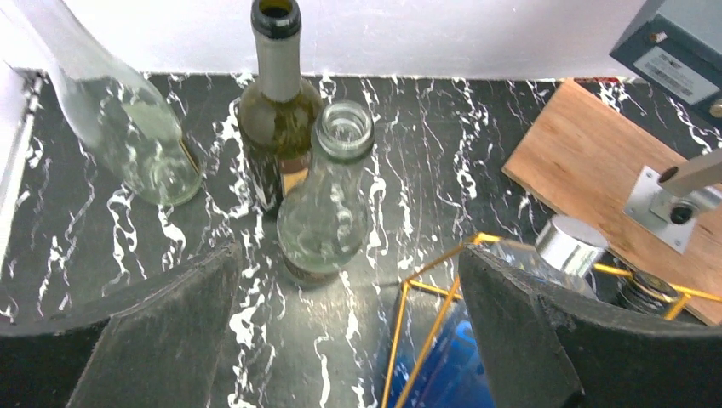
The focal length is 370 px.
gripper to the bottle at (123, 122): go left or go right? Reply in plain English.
To reach the bottle at (123, 122), the hand has to go left.
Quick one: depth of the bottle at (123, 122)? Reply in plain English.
In this image, the depth of the bottle at (123, 122) is roughly 30 cm.
